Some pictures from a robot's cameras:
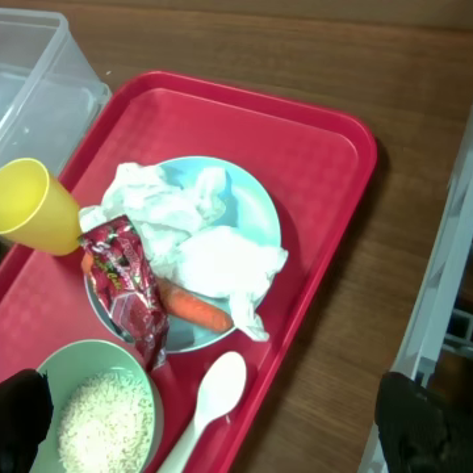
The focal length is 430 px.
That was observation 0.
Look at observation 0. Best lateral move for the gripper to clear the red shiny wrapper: right.
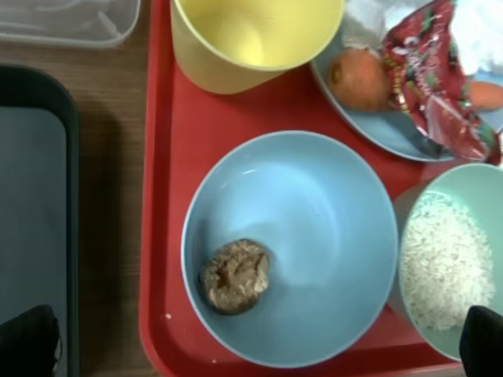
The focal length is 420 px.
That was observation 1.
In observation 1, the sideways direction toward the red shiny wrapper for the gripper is right.
